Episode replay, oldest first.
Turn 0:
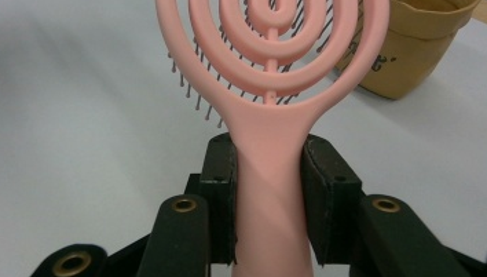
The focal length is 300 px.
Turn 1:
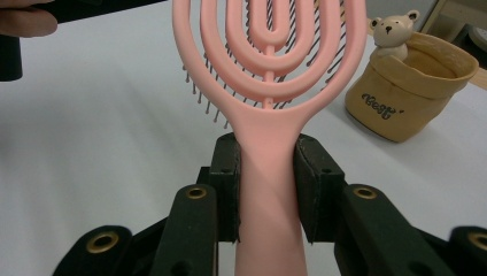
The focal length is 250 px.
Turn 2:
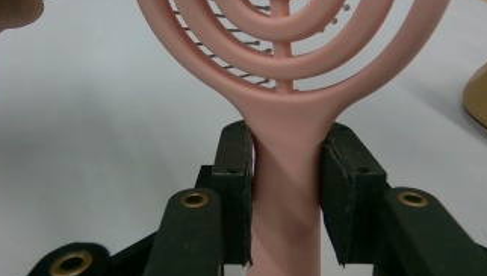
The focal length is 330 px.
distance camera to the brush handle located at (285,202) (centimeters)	9.3
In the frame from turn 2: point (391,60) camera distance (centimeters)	7.2
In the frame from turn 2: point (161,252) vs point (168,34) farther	point (168,34)
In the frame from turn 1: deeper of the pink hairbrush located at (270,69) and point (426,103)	point (426,103)
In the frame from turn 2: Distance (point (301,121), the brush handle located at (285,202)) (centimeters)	2.4
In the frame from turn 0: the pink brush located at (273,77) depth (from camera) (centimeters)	8.8
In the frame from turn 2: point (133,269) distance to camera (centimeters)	6.6
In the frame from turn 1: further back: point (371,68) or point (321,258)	point (371,68)
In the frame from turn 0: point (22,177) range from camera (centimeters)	20.4
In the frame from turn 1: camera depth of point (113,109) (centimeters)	26.8
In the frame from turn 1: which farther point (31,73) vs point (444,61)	point (31,73)
